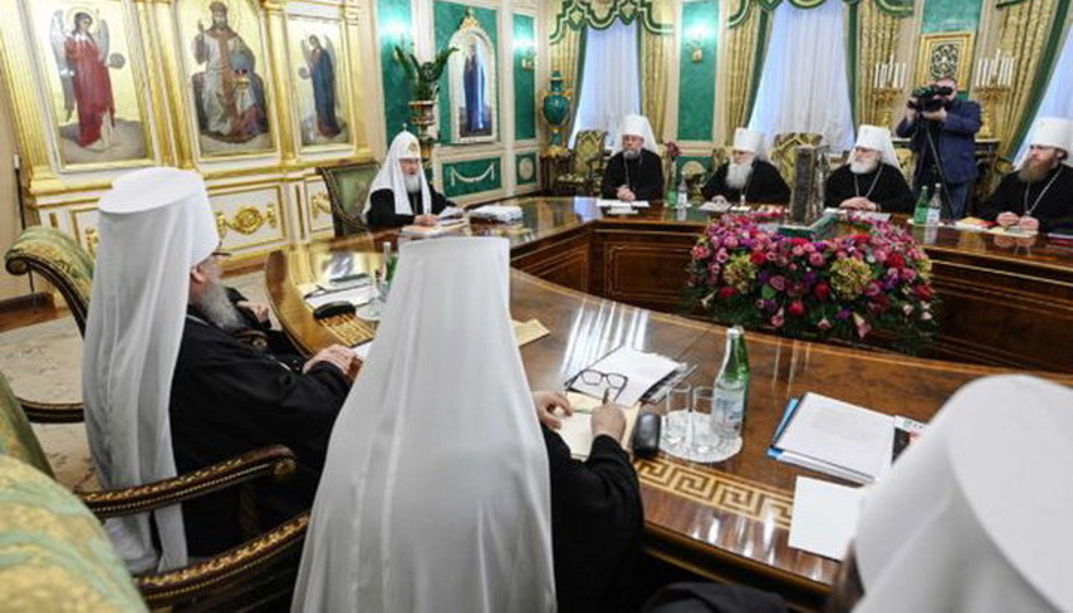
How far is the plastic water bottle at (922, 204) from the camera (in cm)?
399.9
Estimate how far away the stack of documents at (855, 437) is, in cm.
154.9
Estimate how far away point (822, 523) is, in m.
1.285
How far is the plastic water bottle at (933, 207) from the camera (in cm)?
399.0
